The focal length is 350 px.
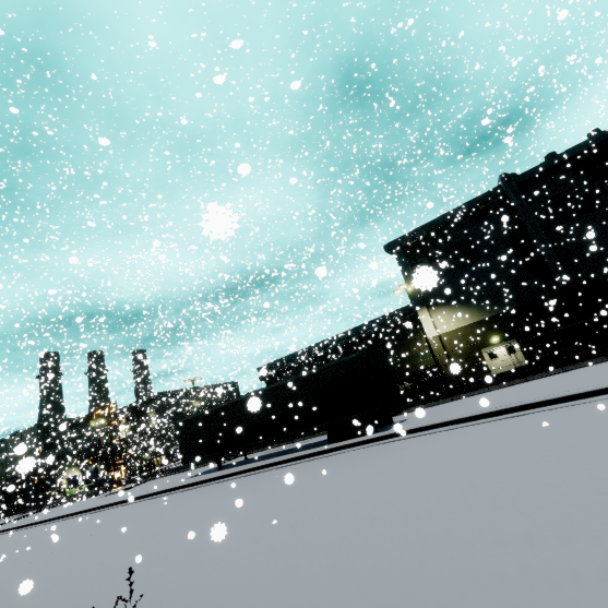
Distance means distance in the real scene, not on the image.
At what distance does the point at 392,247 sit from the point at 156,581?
112ft

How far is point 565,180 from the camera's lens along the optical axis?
1143 inches

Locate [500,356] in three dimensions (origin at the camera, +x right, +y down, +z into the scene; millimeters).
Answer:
(17663, 4606, 31146)

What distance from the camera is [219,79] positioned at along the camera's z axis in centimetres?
384

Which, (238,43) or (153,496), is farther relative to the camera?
(153,496)

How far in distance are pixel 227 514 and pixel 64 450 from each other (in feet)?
278

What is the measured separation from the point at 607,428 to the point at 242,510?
30.2 ft

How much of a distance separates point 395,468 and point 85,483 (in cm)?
6879

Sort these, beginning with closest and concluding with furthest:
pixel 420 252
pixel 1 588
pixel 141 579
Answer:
pixel 141 579, pixel 1 588, pixel 420 252

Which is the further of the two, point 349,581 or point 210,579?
point 210,579

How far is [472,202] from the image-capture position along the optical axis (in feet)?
106

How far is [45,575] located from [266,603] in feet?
30.6

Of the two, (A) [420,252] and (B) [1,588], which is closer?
(B) [1,588]

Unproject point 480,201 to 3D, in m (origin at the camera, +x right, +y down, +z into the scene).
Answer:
(16.64, -9.72, 31.88)

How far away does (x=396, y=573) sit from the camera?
13.9 ft

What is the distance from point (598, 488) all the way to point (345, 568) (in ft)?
11.5

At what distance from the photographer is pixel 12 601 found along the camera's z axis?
854 cm

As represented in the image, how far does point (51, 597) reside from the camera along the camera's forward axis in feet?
25.9

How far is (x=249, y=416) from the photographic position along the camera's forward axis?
20760 millimetres

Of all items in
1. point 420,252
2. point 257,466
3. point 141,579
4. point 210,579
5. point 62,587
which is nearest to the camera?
point 210,579

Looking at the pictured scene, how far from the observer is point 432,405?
21452 mm

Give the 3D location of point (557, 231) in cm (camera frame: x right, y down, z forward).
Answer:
(2185, -628, 2920)

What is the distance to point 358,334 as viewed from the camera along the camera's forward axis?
4970cm
